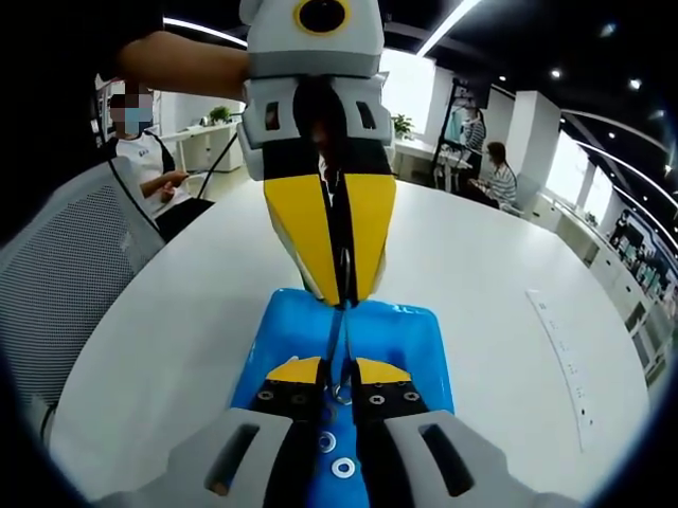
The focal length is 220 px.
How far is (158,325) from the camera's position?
0.158 meters

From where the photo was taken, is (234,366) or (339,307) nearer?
(339,307)

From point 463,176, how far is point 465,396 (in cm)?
227.0

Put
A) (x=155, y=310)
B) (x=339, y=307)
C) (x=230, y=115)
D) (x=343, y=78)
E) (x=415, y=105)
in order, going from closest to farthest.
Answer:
(x=339, y=307)
(x=343, y=78)
(x=155, y=310)
(x=230, y=115)
(x=415, y=105)

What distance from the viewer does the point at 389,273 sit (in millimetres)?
275

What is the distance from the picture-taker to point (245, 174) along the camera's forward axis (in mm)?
2799

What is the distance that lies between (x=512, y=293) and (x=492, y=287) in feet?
0.142

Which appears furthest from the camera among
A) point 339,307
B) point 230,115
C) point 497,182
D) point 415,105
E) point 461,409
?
point 415,105

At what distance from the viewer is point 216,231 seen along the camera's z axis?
0.299 meters

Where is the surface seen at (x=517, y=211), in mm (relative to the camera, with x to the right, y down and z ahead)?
(1583, -430, 1518)

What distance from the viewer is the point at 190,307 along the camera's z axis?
0.186 metres

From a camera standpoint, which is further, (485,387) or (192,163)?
(192,163)

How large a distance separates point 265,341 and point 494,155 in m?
2.224

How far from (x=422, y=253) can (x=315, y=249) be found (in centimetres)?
28.5

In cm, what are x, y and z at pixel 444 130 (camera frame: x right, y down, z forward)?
(81.2, -100.8, 141.5)

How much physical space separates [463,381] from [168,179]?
3.425ft

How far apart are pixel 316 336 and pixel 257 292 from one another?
84 millimetres

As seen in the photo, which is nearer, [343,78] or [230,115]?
[343,78]

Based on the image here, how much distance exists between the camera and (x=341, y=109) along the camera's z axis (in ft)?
0.317

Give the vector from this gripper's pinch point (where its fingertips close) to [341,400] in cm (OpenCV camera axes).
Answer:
(-0.4, 4.0, 1.3)

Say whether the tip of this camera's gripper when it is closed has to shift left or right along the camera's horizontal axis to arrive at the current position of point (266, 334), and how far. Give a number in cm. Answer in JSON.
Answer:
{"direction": "left", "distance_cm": 5.2}

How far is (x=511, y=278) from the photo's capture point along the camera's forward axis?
12.02 inches

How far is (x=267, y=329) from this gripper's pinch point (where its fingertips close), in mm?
55

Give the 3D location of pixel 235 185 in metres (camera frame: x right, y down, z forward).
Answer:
(-1.276, -0.890, 2.407)

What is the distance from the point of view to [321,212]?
7.5 cm

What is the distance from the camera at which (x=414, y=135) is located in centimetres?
349.0

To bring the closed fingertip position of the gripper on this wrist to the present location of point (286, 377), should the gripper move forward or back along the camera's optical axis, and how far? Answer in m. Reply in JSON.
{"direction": "back", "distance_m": 0.041}
